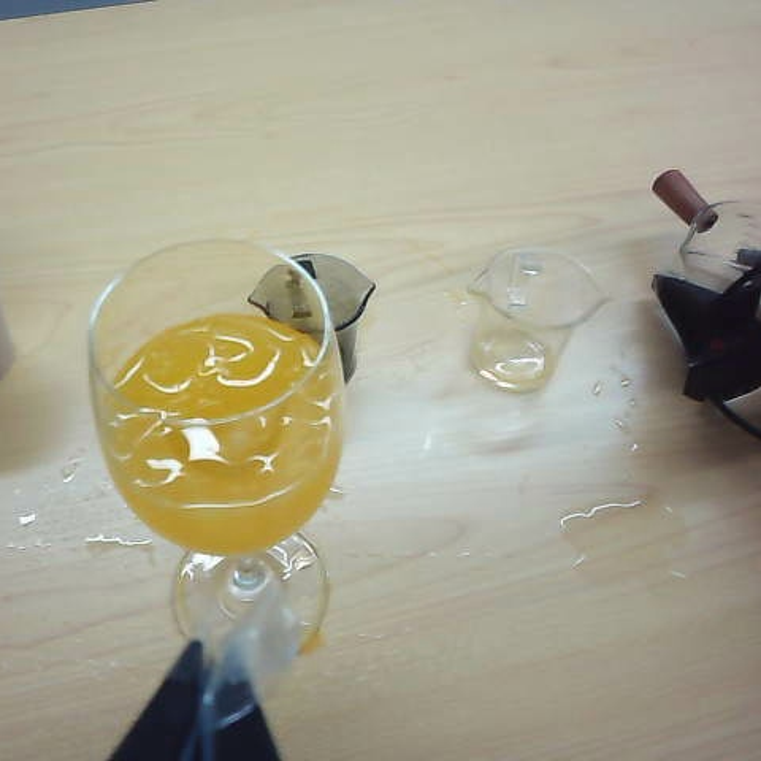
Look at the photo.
- Give the along-axis distance from the fingertip plane to the juice at pixel (222, 466). Answer in cm. No need to be exact. Just the number.
= 10
- Can you tell how far the measuring cup at pixel (536, 292) is from the camera, in cm? No need to be exact. Just the number.
= 46
- Should you shift left or right to be lined up with the measuring cup at pixel (536, 292)?
= right
